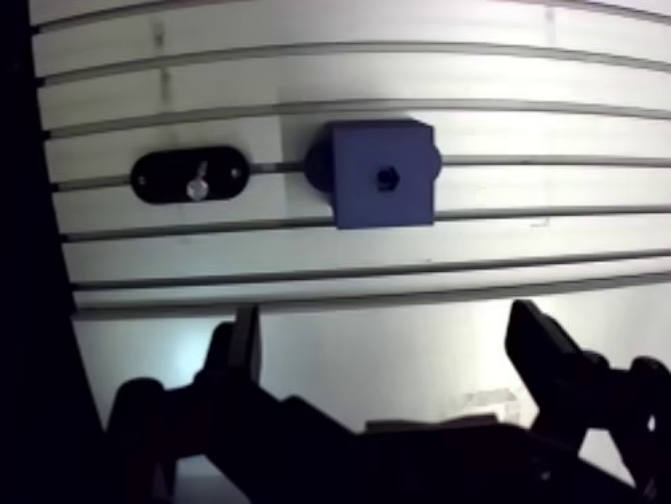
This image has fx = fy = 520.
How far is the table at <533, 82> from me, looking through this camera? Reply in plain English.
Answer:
The camera is separated from the table at <533, 82> by 424 mm.
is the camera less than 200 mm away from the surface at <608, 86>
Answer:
no
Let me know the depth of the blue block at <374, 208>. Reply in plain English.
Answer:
The camera is separated from the blue block at <374, 208> by 380 mm.
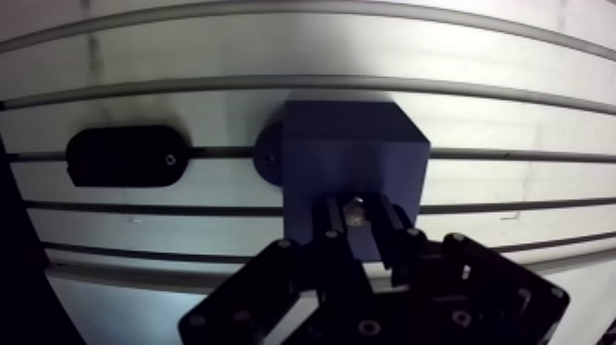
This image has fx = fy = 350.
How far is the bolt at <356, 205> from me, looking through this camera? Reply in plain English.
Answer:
The camera is separated from the bolt at <356, 205> by 176 mm.
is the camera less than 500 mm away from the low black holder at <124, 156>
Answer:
yes
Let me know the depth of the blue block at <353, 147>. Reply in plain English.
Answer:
The camera is separated from the blue block at <353, 147> by 167 mm.
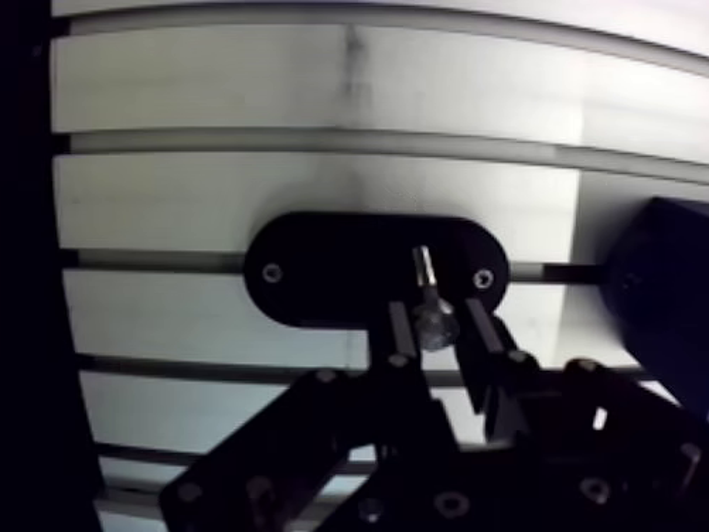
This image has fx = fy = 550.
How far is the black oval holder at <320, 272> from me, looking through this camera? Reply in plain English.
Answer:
The camera is separated from the black oval holder at <320, 272> by 205 mm.
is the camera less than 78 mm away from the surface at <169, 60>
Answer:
no
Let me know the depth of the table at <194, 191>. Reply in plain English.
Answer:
The camera is separated from the table at <194, 191> by 207 mm.
